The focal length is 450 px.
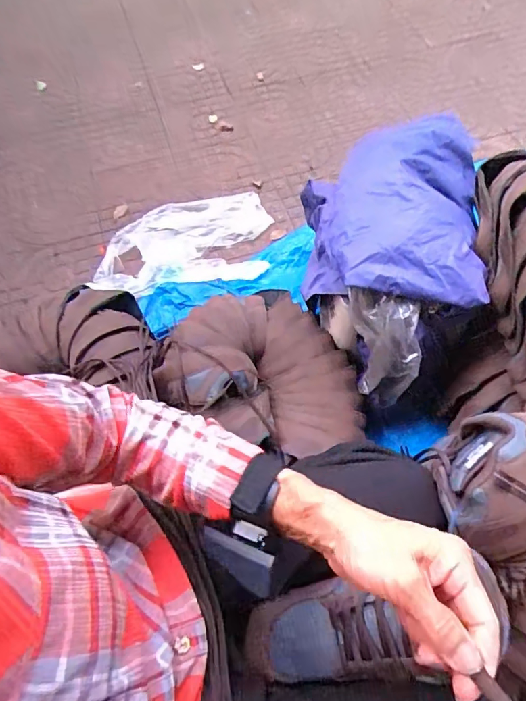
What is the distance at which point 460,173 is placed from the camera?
76.4 cm

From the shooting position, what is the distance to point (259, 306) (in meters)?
0.871

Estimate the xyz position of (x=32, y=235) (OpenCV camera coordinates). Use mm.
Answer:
(-658, -329, 1272)

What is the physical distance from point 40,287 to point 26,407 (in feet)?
3.481

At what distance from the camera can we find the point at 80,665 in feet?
0.712

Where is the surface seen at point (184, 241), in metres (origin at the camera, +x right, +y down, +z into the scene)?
(-0.204, -0.283, 1.153)

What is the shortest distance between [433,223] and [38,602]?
68.1cm

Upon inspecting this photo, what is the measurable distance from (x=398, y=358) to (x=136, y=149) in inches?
44.60

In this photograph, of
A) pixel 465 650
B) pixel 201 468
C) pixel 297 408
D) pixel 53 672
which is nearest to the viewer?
pixel 53 672

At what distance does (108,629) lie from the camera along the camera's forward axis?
0.791ft

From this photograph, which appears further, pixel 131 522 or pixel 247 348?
pixel 247 348

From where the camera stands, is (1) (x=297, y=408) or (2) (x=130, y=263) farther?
(2) (x=130, y=263)

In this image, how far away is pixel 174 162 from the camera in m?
1.408

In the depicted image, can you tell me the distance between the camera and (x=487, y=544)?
16.45 inches

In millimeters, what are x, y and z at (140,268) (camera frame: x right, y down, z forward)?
(-302, -203, 1101)

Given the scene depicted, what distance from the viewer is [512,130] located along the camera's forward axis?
4.538 feet

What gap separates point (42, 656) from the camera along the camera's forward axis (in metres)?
0.204

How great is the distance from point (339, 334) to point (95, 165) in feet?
3.695

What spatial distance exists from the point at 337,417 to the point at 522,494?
41.5 cm

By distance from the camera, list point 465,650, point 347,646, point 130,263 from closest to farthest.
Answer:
point 465,650, point 347,646, point 130,263

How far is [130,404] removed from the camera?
362mm

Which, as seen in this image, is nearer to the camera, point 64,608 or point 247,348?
point 64,608

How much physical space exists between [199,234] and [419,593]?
1.039m
